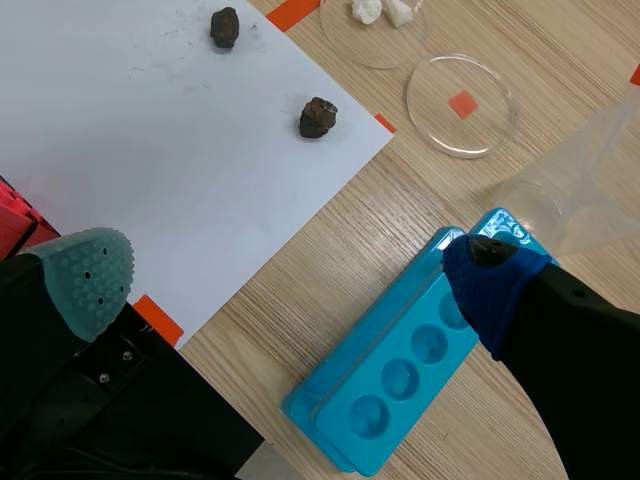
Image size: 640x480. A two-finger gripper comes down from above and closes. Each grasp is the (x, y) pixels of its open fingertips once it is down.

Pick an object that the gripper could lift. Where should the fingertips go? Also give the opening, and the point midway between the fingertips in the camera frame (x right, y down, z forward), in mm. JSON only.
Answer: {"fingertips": [[302, 100], [333, 145]], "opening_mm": 41, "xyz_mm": [-6, -83, 282]}

